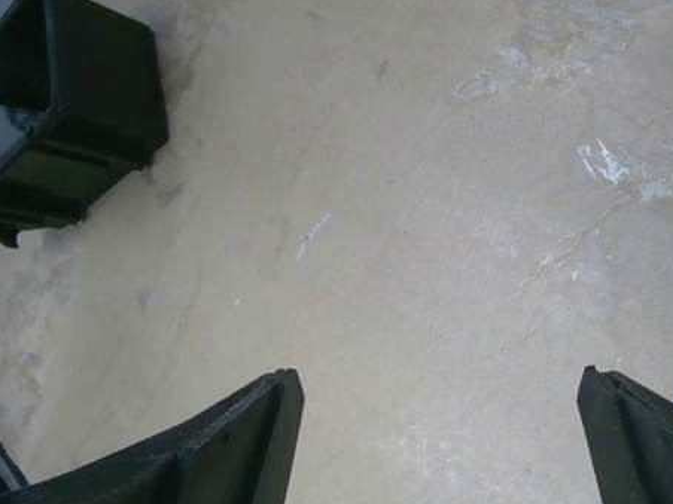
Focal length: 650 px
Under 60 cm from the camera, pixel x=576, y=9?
yes
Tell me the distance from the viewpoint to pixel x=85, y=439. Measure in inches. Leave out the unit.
19.3
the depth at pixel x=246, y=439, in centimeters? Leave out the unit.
11.4
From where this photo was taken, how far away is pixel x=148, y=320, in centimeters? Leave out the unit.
46.0
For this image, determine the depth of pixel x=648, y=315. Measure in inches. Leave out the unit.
9.2
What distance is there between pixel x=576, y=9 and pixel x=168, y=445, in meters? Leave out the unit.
0.253
